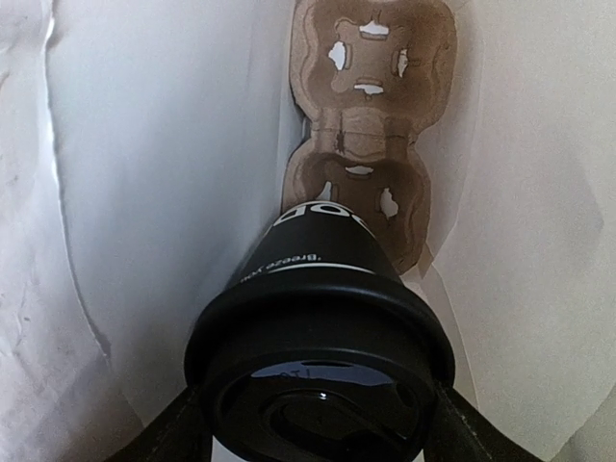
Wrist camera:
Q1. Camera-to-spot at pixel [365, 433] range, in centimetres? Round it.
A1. 8

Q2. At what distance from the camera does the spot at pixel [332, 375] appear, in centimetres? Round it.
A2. 8

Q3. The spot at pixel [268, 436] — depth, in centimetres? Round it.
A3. 8

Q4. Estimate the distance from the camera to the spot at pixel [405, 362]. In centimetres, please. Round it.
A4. 7

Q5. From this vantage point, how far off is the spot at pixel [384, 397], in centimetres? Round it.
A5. 8

